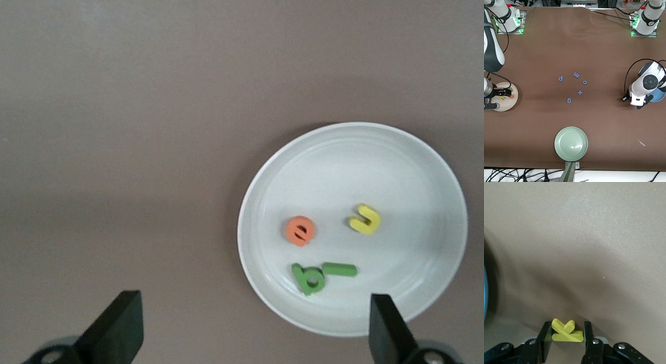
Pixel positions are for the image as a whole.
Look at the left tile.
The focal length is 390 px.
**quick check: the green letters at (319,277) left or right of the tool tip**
Right!

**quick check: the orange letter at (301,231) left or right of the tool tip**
Right!

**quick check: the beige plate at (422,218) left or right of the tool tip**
Right!

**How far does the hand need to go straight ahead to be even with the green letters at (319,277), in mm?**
188 millimeters from the fingertips.

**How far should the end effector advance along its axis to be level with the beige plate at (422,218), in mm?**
Something like 181 millimeters.

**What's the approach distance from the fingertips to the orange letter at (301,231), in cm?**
Around 18 centimeters forward.

